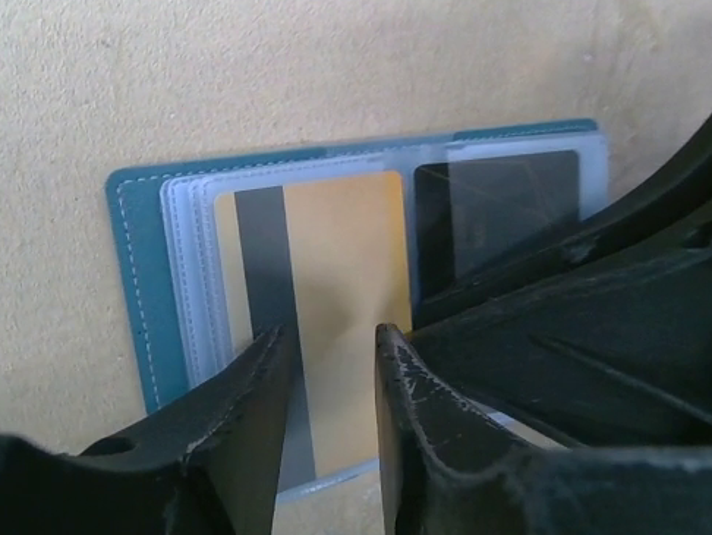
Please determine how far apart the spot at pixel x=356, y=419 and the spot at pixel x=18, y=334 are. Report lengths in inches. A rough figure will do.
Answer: 4in
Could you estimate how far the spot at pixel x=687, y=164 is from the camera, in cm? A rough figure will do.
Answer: 15cm
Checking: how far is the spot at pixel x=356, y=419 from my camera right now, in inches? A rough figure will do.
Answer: 7in
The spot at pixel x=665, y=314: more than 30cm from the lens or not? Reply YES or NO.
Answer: NO
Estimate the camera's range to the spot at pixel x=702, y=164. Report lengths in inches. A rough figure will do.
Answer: 6in
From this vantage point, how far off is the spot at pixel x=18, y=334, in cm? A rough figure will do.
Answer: 14cm
